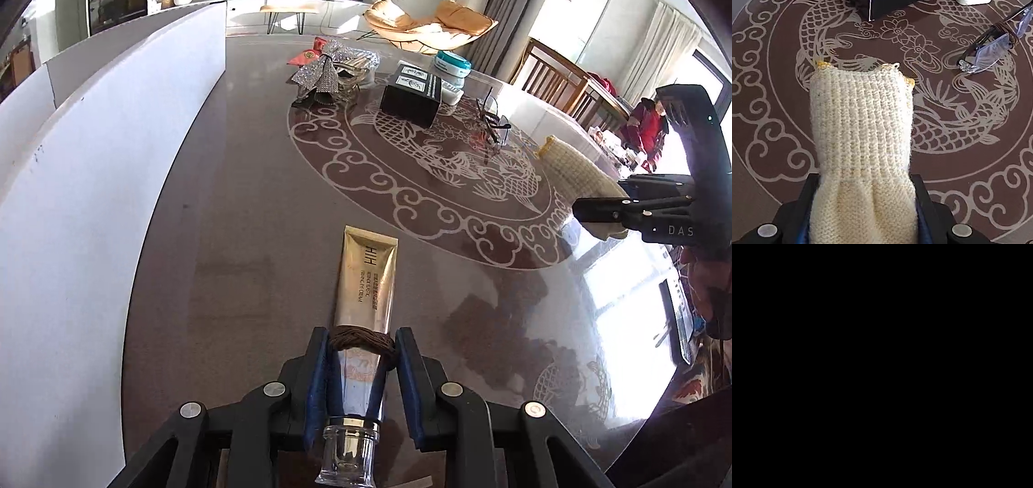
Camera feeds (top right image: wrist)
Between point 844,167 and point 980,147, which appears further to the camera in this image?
point 980,147

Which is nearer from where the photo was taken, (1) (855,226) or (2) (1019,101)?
(1) (855,226)

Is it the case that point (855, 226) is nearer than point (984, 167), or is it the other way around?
point (855, 226)

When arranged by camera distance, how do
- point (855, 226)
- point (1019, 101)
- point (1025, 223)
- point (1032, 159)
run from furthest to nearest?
point (1019, 101)
point (1032, 159)
point (1025, 223)
point (855, 226)

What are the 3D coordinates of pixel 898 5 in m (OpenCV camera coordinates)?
(0.017, -0.116, 0.240)

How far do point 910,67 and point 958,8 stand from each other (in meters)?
0.10

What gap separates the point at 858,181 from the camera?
0.316 ft

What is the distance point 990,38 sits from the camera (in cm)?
23.1

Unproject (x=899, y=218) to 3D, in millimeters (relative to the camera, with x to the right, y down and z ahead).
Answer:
(6, 34, 88)

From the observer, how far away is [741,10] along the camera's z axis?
24.3 cm

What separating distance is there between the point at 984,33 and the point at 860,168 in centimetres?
20.0

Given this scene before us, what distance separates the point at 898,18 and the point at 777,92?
0.14 metres

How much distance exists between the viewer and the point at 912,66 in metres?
0.22

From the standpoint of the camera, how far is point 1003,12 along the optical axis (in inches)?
10.18

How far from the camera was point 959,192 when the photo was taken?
180mm

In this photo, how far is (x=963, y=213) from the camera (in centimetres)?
17.4

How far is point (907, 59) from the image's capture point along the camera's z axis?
0.731 ft

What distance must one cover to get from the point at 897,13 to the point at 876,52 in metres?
0.06

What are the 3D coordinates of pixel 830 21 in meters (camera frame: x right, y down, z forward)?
(-0.050, -0.098, 0.237)

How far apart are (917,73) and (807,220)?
163mm

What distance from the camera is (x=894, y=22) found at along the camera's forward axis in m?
0.24

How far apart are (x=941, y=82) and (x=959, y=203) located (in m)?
0.10

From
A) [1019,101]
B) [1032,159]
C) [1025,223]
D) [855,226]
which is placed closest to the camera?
[855,226]
